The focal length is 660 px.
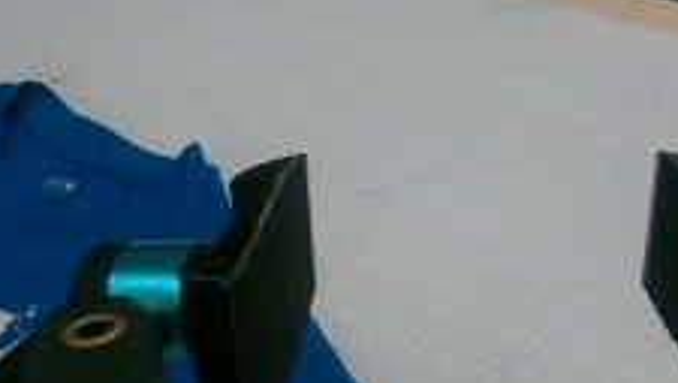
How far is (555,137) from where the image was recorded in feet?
1.006

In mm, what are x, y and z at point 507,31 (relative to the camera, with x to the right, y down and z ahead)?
(101, -95, 382)

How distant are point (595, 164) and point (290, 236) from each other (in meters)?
0.228

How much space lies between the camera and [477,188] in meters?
0.288

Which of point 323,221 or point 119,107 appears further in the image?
point 119,107

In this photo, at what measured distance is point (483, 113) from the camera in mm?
326

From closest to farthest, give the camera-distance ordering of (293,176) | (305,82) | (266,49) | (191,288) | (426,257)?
(191,288) → (293,176) → (426,257) → (305,82) → (266,49)

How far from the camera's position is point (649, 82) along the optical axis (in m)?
0.331

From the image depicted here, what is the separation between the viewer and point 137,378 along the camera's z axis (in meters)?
0.063

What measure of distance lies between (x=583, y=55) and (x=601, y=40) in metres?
0.021

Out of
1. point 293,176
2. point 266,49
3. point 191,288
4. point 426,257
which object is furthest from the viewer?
point 266,49

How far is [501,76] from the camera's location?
348 mm

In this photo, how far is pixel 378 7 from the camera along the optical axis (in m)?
0.417

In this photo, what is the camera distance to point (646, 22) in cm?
37.4

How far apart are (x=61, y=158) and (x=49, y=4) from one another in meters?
0.182

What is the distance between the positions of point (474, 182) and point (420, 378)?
10.2 centimetres

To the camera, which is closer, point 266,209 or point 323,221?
point 266,209

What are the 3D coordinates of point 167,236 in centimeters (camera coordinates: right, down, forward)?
(-6.9, 1.9, 27.9)

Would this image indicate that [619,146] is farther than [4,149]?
No

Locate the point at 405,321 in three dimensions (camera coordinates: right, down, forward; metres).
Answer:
(0.025, 0.048, 0.240)

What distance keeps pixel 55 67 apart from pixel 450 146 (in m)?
0.241

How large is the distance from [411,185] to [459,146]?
0.116 feet

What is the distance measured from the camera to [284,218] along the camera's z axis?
98 mm
